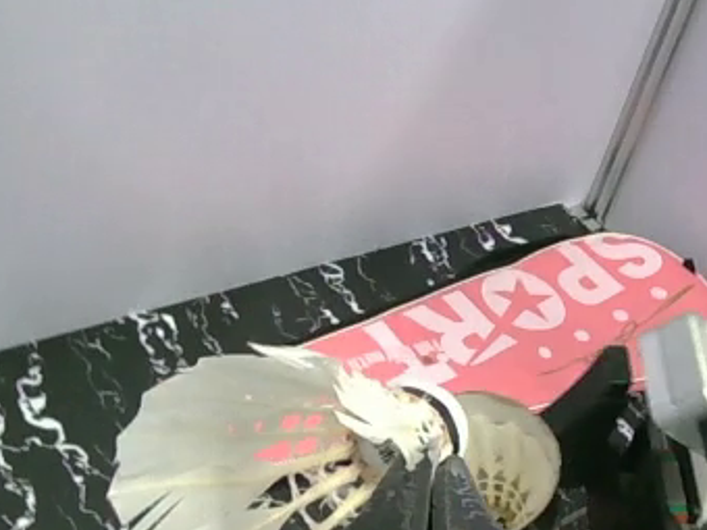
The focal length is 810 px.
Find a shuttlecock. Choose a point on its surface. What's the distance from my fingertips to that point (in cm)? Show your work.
Where the fingertips would meet: pixel (429, 470), depth ~ 14.9 cm
Shuttlecock: pixel (512, 456), depth ~ 32.1 cm
Forward = object depth - fingertip depth = 32.1 - 14.9 = 17.2 cm
Right of the fingertips ~ 3.1 cm
Down from the fingertips ~ 1.7 cm
Straight-line distance = sqrt(forward**2 + right**2 + down**2) = sqrt(17.2**2 + 3.1**2 + 1.7**2) = 17.6 cm
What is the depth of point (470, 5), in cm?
80.8
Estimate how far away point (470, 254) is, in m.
1.02
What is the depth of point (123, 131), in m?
0.69
